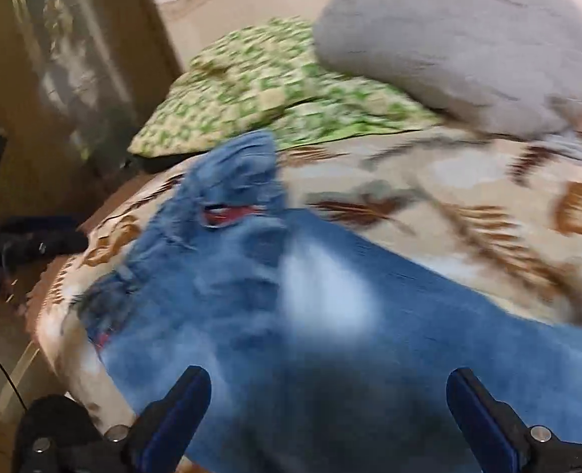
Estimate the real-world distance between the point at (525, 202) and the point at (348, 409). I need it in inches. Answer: Close to 11.5 in.
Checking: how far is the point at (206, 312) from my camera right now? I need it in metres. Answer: 0.239 m.
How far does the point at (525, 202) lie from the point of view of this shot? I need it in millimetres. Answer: Approximately 269 mm.
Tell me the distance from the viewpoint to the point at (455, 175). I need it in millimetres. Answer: About 343 mm from the camera.
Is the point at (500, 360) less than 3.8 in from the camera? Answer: no
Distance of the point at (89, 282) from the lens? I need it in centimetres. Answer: The camera is 41.7 cm from the point at (89, 282).
